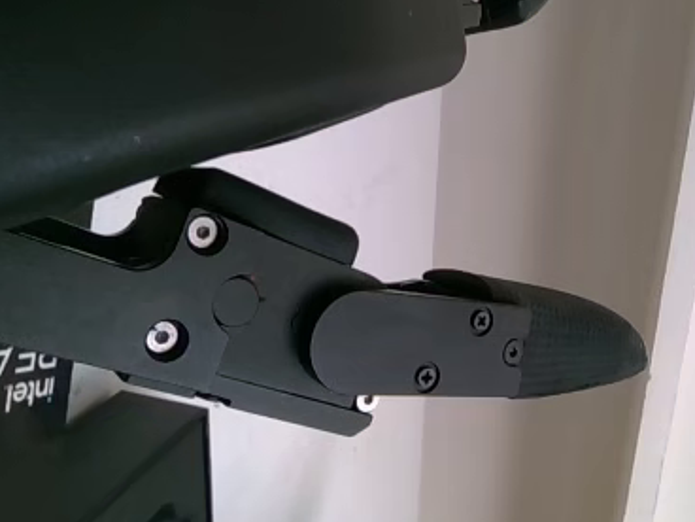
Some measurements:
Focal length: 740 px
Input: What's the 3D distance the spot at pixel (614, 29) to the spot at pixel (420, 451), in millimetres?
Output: 438
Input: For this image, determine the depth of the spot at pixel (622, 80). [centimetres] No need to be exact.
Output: 61
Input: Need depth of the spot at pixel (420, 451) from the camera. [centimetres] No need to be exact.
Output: 75
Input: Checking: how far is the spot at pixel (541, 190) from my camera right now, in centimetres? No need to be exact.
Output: 66
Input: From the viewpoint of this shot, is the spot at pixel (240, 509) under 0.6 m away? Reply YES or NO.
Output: YES
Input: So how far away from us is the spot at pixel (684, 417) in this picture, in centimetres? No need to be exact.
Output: 69
